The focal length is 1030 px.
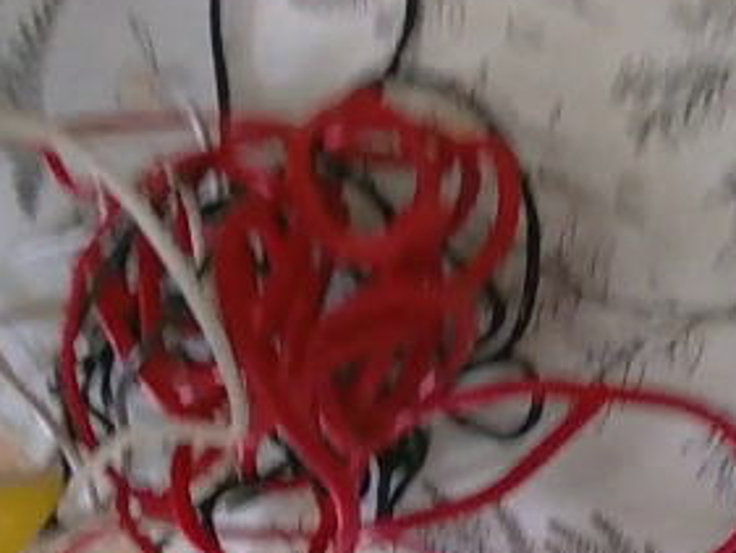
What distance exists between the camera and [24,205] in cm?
21.0

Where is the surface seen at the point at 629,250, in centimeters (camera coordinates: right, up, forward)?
(4.0, 0.4, 15.3)

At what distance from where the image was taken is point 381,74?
0.577 feet

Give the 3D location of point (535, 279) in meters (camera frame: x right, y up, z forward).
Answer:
(0.026, 0.000, 0.159)

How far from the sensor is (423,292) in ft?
0.469

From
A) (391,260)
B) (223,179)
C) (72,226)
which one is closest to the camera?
(391,260)

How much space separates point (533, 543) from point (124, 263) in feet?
0.261

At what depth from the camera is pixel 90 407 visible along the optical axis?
182mm

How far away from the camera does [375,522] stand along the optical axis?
0.545 ft

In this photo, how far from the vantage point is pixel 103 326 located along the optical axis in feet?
0.575

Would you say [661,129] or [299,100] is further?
[299,100]

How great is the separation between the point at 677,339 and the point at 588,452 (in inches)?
0.87

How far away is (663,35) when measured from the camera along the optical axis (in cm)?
15.4

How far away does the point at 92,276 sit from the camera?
7.01 inches

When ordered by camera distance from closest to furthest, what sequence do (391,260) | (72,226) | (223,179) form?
(391,260)
(223,179)
(72,226)

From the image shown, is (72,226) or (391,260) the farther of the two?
(72,226)

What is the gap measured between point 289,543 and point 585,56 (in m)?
0.094

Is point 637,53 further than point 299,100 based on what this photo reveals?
No

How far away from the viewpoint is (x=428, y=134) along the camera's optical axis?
0.494 ft

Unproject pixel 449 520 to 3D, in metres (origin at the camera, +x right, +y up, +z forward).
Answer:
(0.013, -0.039, 0.161)

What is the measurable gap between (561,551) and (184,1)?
118 millimetres

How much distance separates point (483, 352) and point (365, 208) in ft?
0.095
